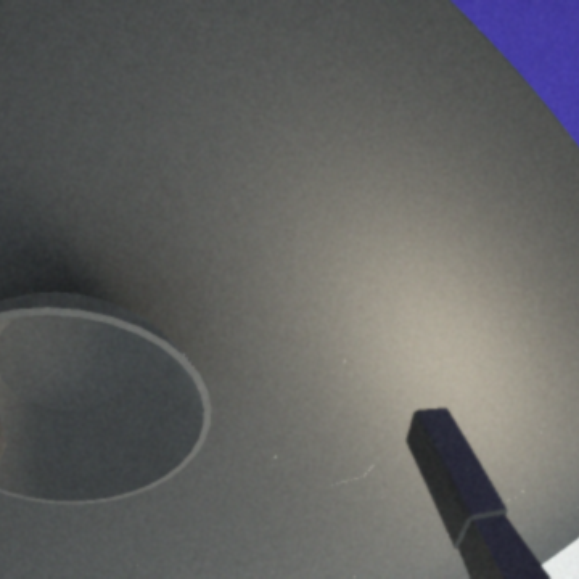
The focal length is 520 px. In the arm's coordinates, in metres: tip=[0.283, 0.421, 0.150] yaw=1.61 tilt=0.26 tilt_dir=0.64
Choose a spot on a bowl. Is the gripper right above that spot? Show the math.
Bowl: at (68, 396)
Going straight down, the gripper lands at: (156, 166)
Error right in the image ≈ -0.049 m
Error up in the image ≈ -0.111 m
Image right, in the arm's axes = (cos(yaw), sin(yaw)) = (cos(1.61), sin(1.61)) = (-0.039, 0.999)
Image up, in the arm's axes = (-sin(yaw), cos(yaw)) = (-0.999, -0.039)
Move = error right × image right + error up × image up = -0.049 × (-0.039, 0.999) + (-0.111) × (-0.999, -0.039) = (0.113, -0.045) m
New position = tip + move = (0.283, 0.421) + (0.113, -0.045) = (0.396, 0.376) m
Distance to move = √(0.113² + (-0.045)²) = 0.122 m
Lined up (within 0.02 m)? 0.122 ≥ 0.02, so no
